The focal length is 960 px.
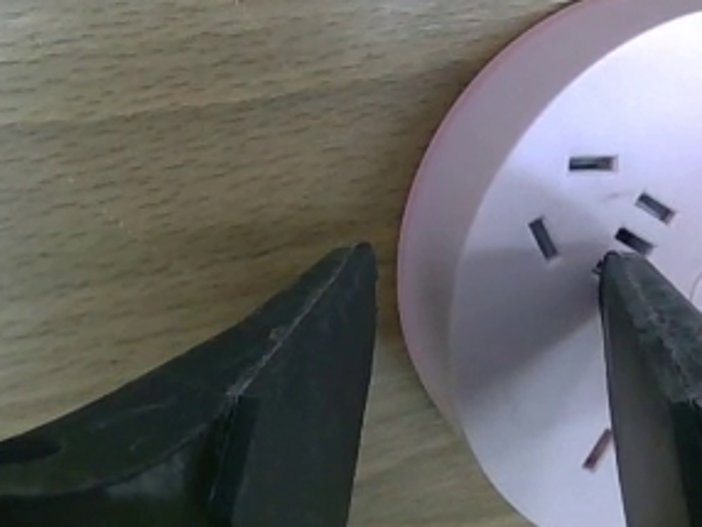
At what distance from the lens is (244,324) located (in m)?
0.117

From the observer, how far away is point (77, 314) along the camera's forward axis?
0.163m

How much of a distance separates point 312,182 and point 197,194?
18 mm

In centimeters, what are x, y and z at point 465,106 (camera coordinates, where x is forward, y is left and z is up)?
(15.4, -1.8, 2.5)

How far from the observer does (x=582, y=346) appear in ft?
0.506

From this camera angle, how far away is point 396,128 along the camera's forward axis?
0.163 m

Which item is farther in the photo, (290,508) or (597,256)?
(597,256)

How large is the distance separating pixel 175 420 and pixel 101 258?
0.077m

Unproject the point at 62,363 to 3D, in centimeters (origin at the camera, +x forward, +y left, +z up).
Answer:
(16.5, 4.5, -1.5)

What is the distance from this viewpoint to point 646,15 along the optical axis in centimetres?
14.3

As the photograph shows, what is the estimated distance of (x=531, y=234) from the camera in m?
0.144

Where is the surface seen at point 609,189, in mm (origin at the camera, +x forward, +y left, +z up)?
(145, -40, 11)

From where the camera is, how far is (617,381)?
13.5 cm

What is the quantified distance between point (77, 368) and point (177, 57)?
0.053 meters

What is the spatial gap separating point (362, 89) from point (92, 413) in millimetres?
83

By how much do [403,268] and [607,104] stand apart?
46mm

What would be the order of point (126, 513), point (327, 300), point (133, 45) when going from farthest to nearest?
point (133, 45)
point (327, 300)
point (126, 513)

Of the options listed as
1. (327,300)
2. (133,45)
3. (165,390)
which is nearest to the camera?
(165,390)

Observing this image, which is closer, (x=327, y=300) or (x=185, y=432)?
(x=185, y=432)

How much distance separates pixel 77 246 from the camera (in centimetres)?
15.9

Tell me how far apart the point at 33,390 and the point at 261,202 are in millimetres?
46

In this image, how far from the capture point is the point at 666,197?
5.80 inches
